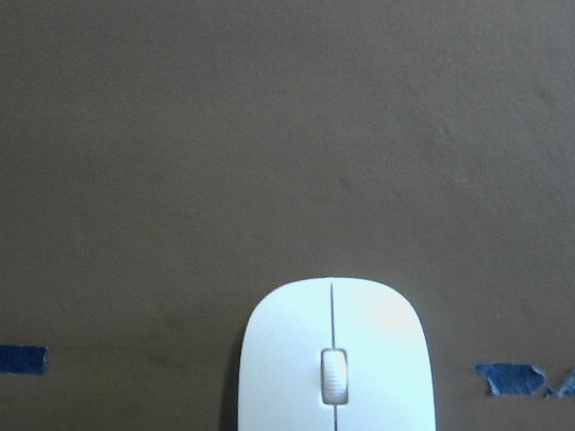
Find the distance between the spot at x=22, y=212 and the camera.
=> 0.172 m
Give me the range from the camera to the mouse located at x=338, y=392.
=> 0.143 m
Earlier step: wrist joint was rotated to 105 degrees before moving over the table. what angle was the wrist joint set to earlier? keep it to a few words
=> 105 degrees
need distance the mouse located at x=338, y=392 to the spot at x=488, y=42
=> 0.117 m
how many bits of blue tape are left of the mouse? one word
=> One
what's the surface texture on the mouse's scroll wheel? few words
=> fine ridges
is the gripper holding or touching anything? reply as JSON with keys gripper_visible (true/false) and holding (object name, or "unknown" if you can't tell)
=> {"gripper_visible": false, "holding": "unknown"}
